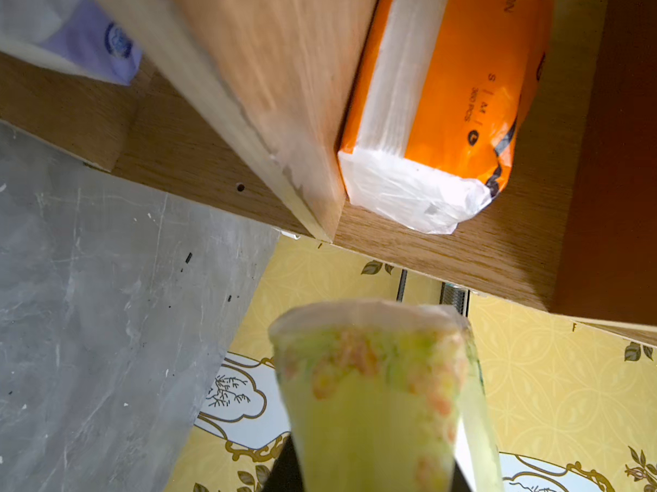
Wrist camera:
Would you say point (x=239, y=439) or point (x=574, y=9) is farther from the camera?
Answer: point (x=239, y=439)
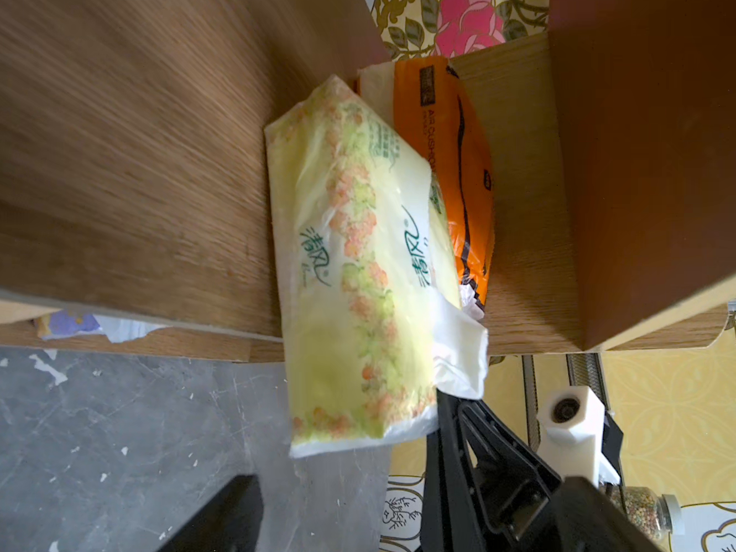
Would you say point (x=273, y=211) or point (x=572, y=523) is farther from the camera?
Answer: point (x=273, y=211)
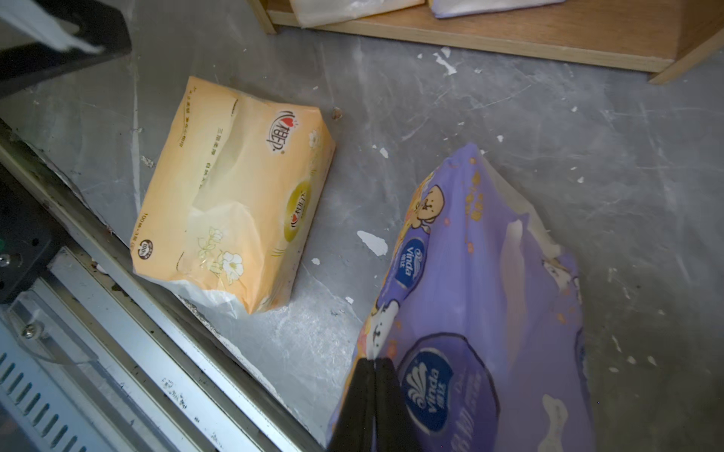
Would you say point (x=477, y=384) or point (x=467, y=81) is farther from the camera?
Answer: point (x=467, y=81)
